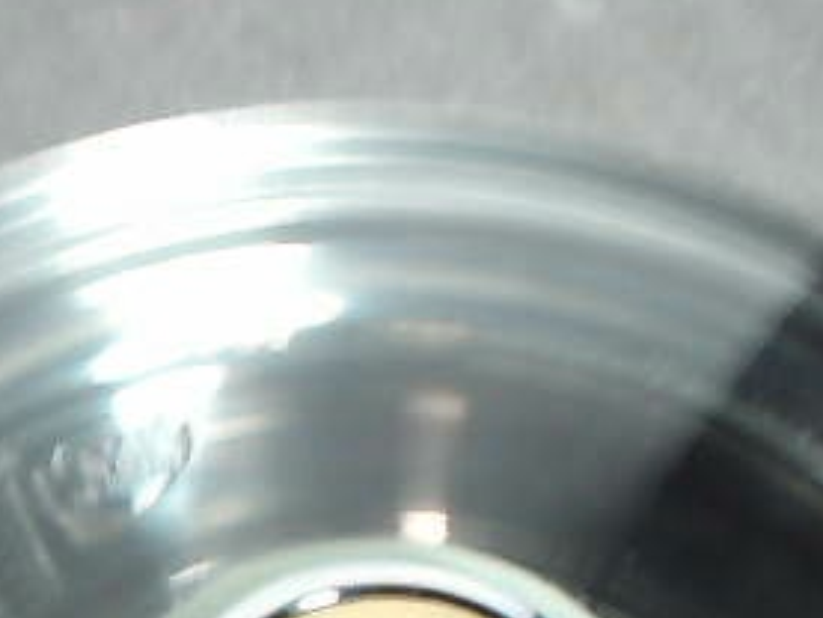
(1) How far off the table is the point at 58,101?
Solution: Approx. 0.0 centimeters
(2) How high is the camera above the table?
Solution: Approx. 31.5 centimeters
